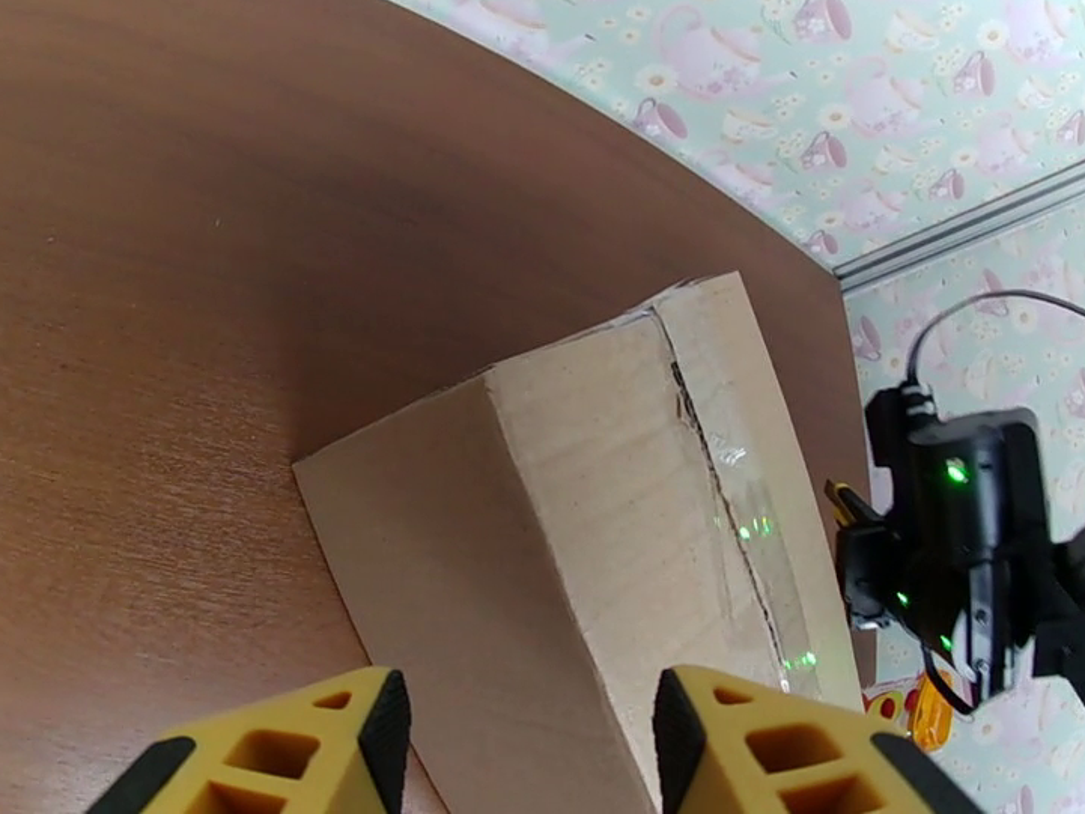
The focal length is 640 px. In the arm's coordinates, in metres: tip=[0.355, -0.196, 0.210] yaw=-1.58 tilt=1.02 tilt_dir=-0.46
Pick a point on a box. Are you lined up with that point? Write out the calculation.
Box: at (592, 516)
Going straight down, the gripper lands at: (271, 629)
Offset right in the picture ≈ 0.043 m
Offset up in the picture ≈ 0.036 m
Picture right, in the arm's axes = (cos(yaw), sin(yaw)) = (cos(-1.58), sin(-1.58)) = (-0.009, -1.000)
Picture up, in the arm's axes = (-sin(yaw), cos(yaw)) = (1.000, -0.009)
Move = offset right * picture right + offset up * picture up = 0.043 * (-0.009, -1.000) + 0.036 * (1.000, -0.009) = (0.036, -0.043) m
Target = tip + move = (0.355, -0.196) + (0.036, -0.043) = (0.391, -0.239) m
Length of the move = sqrt(0.036^2 + (-0.043)^2) = 0.056 m
Lined up (within 0.02 m)? 0.056 >= 0.02, so no
